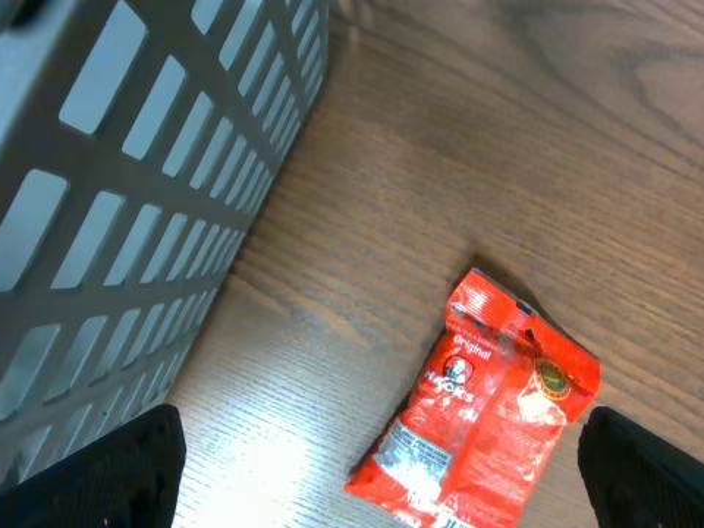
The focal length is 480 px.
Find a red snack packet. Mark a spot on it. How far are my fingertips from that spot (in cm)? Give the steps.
Where the fingertips would meet: at (374, 433), depth ≈ 9.5 cm
Red snack packet: at (508, 386), depth ≈ 28.9 cm
Forward = object depth - fingertip depth = 28.9 - 9.5 = 19.4 cm
Right of the fingertips ≈ 7.9 cm
Down from the fingertips ≈ 4.0 cm
Total distance = √(forward² + right² + down²) = √(19.4² + 7.9² + 4.0²) = 21.3 cm
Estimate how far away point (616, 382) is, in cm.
32.3
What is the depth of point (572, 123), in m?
0.330
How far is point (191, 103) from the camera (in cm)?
13.4
